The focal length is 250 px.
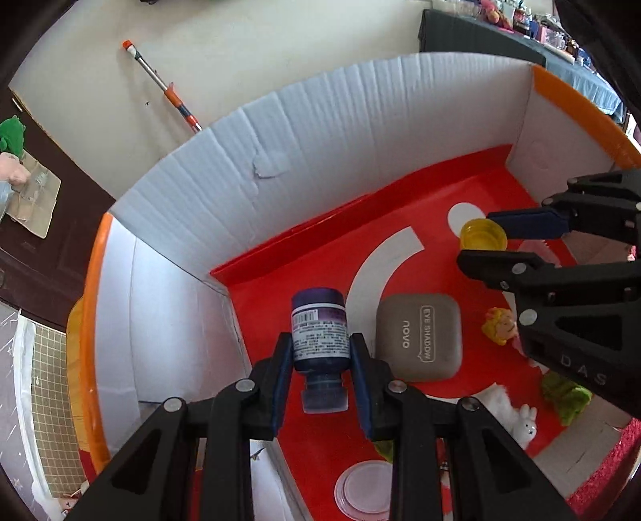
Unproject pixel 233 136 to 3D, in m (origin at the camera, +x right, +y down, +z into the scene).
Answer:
(-0.038, -0.062, 0.091)

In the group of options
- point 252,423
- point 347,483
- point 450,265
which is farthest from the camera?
point 450,265

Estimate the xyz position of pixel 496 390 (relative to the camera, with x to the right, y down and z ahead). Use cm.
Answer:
(10.3, 6.6, 10.7)

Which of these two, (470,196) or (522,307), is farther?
(470,196)

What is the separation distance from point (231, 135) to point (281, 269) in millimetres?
101

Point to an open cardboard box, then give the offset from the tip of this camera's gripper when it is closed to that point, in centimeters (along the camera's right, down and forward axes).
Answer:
(305, 160), offset (-0.8, -9.4, -1.5)

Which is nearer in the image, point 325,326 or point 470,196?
point 325,326

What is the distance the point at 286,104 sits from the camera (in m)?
0.087

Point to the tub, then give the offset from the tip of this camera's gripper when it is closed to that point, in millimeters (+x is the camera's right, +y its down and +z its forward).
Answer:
(483,237), offset (105, -61, 2)

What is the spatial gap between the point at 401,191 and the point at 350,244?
0.052 meters

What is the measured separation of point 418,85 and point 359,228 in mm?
105

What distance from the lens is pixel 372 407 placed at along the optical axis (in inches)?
2.87

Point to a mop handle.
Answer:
(164, 86)

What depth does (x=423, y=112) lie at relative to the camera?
10.6 cm

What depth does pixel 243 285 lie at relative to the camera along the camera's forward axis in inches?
6.85

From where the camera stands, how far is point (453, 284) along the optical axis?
14.4 centimetres

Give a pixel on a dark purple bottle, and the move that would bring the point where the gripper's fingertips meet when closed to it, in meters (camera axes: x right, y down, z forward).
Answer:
(319, 333), offset (-0.001, -0.010, -0.021)

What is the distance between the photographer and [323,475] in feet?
0.382

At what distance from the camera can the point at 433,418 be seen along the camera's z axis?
67mm

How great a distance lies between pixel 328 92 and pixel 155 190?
93 mm

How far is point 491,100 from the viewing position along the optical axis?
99mm

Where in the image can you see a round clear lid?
(367, 489)
